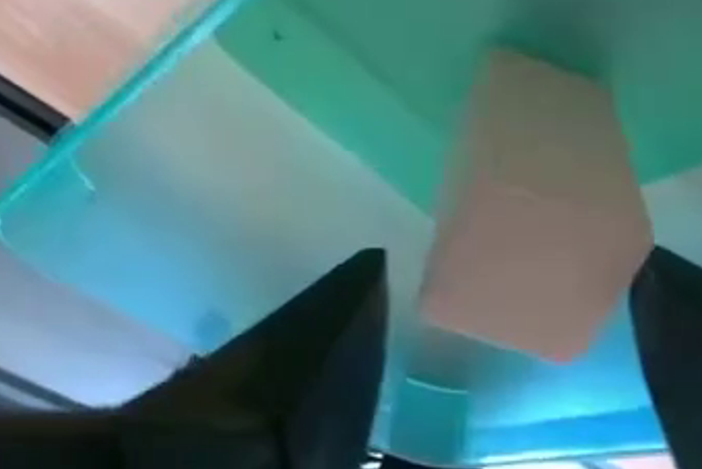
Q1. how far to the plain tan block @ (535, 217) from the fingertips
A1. My estimate: 16 mm.

